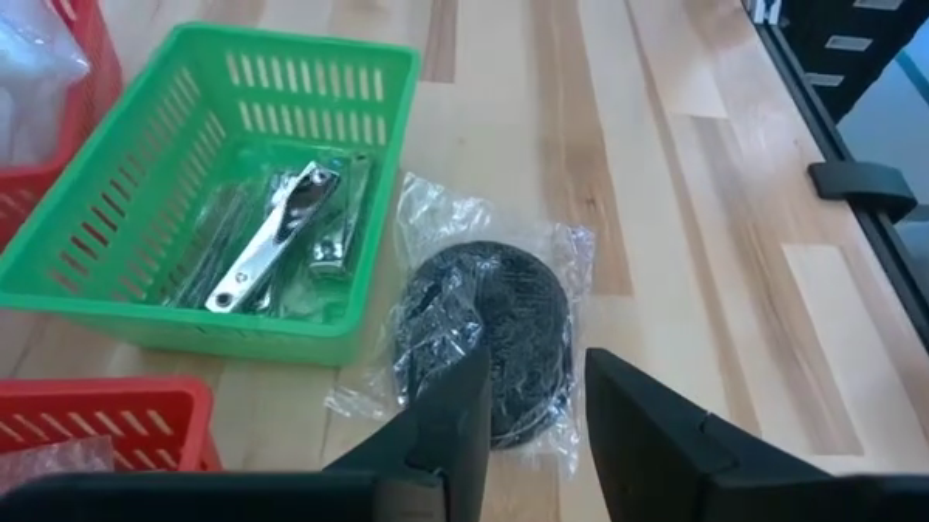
[request] Is the gripper currently to the right of the wrapped black disc at column 483, row 319, so that it must move left? Reply YES or NO.
[reply] YES
[request] How far does the arm still need to advance before the fingertips are even with the wrapped black disc at column 483, row 319 (cm)? Tell me briefly.
[reply] Around 9.7 centimeters forward.
